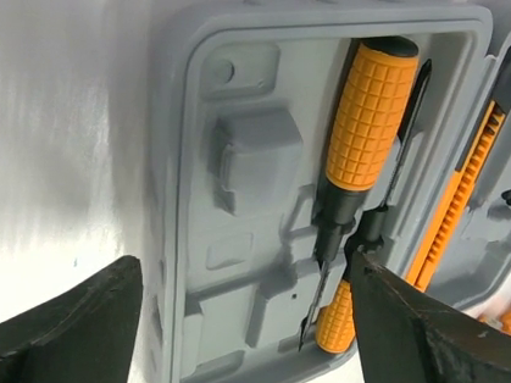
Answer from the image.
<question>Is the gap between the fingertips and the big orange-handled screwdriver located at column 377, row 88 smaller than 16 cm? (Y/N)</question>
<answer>Y.</answer>
